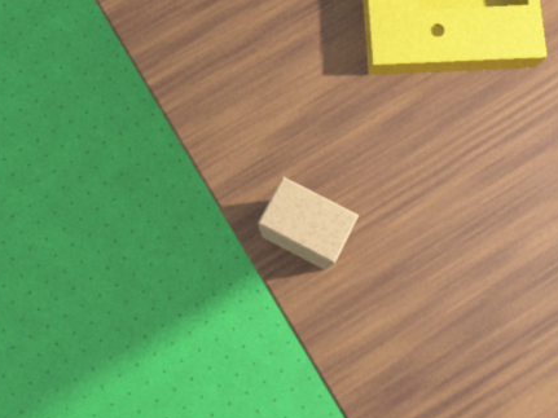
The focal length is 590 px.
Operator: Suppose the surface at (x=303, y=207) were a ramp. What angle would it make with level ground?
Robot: 0 degrees
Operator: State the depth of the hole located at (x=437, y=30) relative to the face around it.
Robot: 0.004 meters
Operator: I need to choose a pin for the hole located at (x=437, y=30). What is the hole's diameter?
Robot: 0.008 meters
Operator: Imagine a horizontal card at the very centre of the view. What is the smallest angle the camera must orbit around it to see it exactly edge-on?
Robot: 81 degrees
